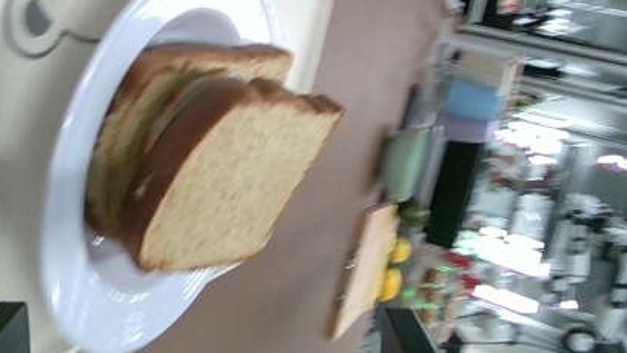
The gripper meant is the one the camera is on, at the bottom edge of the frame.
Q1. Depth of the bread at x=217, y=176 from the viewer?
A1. 301 mm

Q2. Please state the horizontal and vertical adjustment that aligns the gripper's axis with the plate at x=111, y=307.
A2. 60 mm to the left / 52 mm down

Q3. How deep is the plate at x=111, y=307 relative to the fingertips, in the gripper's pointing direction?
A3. 142 mm

